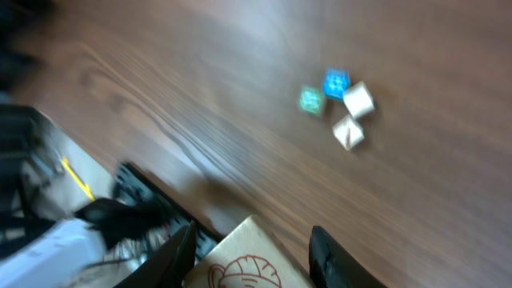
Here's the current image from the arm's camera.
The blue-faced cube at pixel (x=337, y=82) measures 3 cm across.
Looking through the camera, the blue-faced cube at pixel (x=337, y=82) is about 35 cm away.
